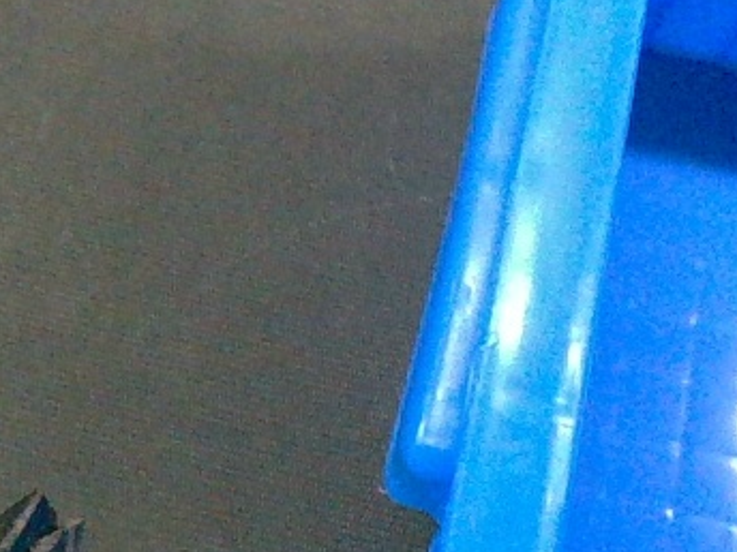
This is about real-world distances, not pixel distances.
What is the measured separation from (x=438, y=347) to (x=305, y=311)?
18.0 centimetres

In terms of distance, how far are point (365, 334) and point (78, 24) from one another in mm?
170

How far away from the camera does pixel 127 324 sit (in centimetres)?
29.0

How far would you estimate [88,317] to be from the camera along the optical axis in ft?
0.95

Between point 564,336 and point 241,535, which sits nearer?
point 564,336

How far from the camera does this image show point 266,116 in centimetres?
32.7

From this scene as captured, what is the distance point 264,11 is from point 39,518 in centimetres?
29.0

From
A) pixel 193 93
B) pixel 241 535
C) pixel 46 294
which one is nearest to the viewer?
pixel 241 535

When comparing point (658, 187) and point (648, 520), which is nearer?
point (648, 520)

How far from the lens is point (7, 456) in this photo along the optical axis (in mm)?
271

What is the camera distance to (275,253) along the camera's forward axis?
304 mm

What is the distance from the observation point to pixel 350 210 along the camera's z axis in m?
0.31

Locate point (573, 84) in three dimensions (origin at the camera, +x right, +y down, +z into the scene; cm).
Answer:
(3.0, -2.8, 12.8)

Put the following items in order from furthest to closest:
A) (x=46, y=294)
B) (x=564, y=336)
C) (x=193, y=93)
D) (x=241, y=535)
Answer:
(x=193, y=93) → (x=46, y=294) → (x=241, y=535) → (x=564, y=336)

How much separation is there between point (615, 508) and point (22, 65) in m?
0.27

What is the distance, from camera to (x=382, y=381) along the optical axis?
0.29m

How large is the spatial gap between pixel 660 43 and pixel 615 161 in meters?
0.23

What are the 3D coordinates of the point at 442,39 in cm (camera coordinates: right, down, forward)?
(2.9, -9.3, 34.7)

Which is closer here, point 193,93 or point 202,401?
point 202,401

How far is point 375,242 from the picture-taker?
1.008 ft

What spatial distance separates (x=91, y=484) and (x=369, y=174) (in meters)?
0.14

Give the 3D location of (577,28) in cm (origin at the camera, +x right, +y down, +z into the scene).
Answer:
(3.1, -3.7, 13.3)

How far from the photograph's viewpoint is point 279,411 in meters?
0.28
